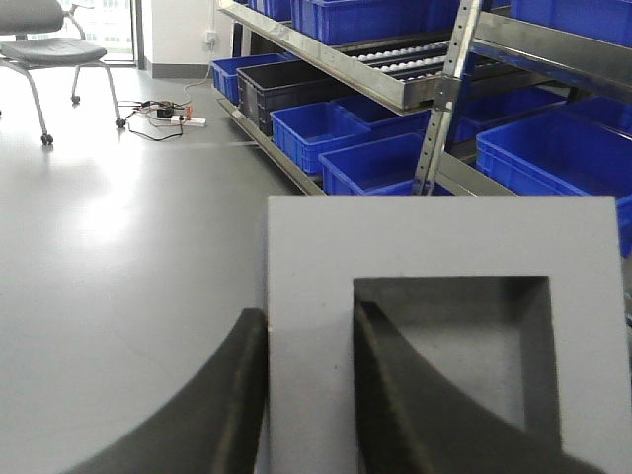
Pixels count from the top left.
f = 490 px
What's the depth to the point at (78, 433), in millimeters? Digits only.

1201

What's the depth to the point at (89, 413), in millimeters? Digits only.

1252

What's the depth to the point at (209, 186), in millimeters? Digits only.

2380

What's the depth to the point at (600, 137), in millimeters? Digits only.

1405

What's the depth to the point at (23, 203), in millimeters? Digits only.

2055

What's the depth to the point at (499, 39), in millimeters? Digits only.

1271

